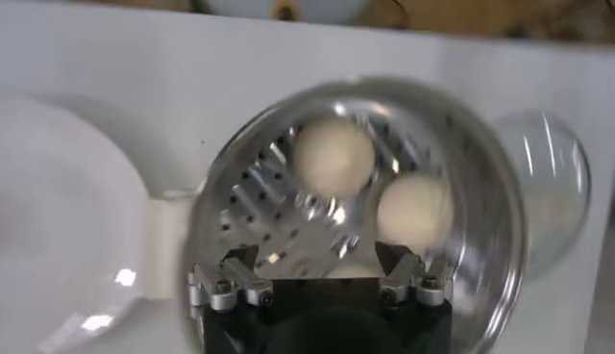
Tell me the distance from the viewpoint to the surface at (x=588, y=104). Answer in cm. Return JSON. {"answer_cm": 53}
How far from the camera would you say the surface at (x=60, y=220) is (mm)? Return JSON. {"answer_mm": 400}
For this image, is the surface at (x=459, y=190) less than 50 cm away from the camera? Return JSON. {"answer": true}
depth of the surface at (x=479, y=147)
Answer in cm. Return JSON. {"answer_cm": 28}
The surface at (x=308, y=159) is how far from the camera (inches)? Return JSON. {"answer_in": 11}
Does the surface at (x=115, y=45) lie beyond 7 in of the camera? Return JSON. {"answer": true}
